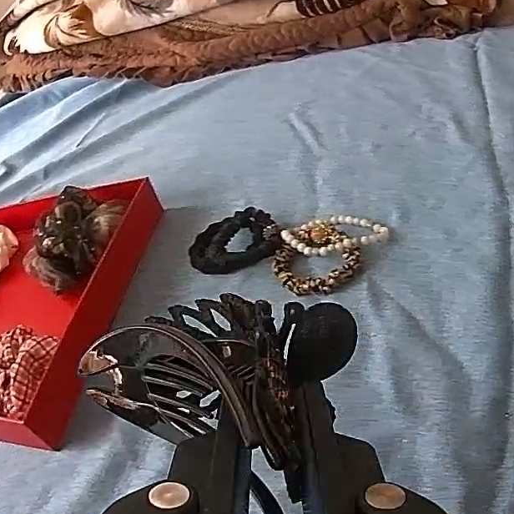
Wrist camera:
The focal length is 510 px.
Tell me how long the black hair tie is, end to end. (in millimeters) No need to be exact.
68 mm.
